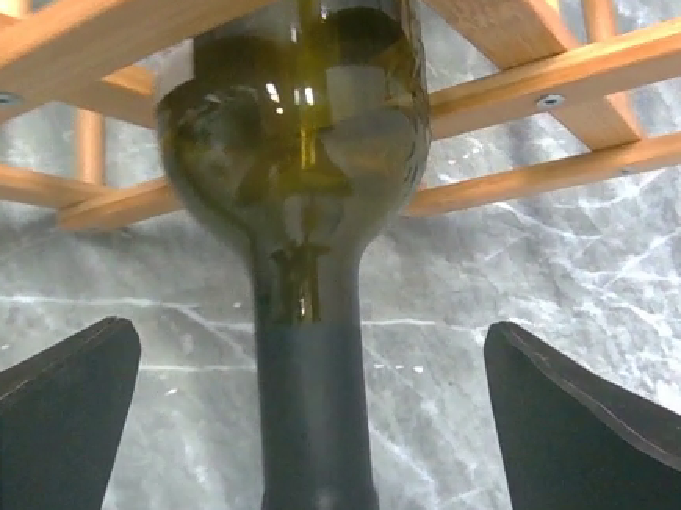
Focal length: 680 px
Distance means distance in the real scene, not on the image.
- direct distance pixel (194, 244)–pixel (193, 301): 2.7 cm
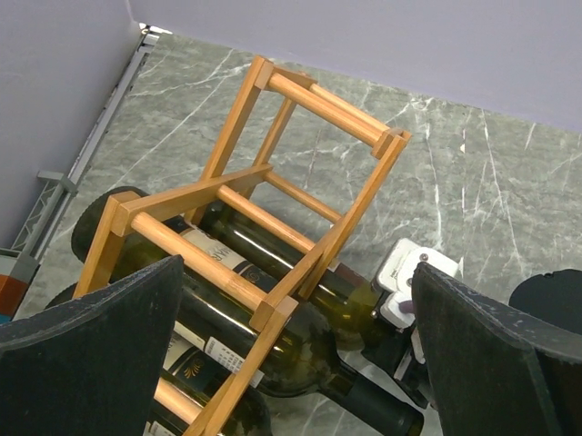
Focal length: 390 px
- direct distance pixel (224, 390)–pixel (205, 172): 17.3 cm
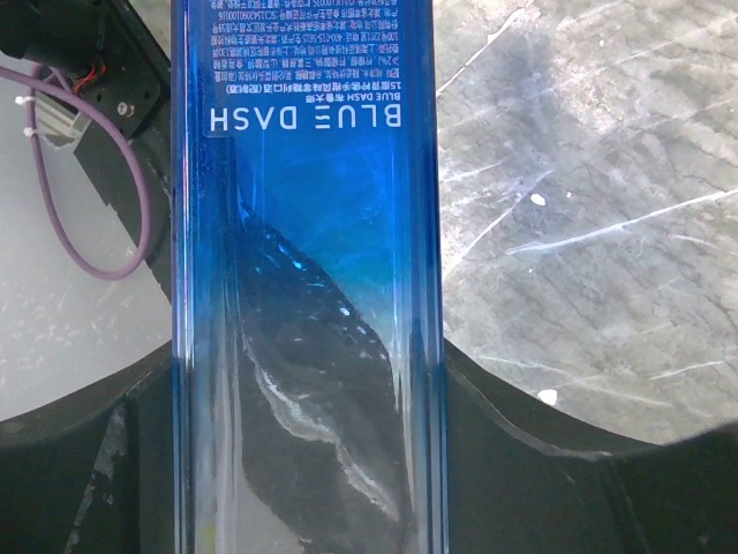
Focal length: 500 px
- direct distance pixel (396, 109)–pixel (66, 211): 43.4 cm
